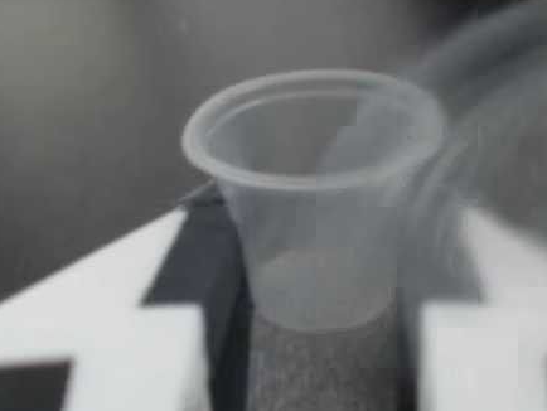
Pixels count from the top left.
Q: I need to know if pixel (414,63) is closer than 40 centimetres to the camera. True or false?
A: True
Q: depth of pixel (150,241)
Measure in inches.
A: 3.5 inches, roughly.
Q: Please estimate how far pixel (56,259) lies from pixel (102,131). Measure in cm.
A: approx 8.0 centimetres
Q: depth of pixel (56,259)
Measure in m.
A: 0.274 metres from the camera.
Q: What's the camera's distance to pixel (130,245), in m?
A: The camera is 0.087 metres from pixel (130,245).
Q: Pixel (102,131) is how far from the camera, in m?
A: Roughly 0.338 metres.
